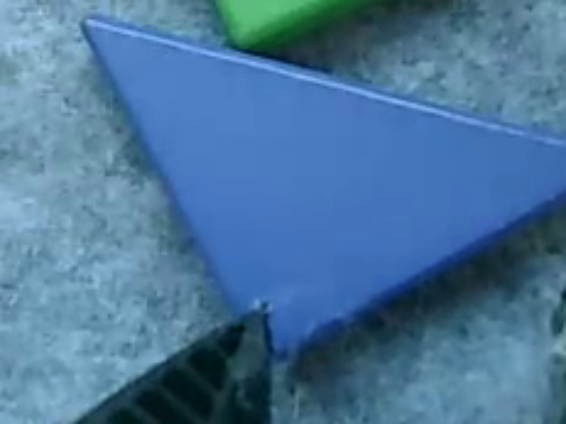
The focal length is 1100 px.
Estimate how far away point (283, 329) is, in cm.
12.3
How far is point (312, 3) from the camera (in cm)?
12.5
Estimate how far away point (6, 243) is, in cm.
13.5
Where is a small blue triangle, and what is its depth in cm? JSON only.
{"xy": [324, 194], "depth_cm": 12.3}
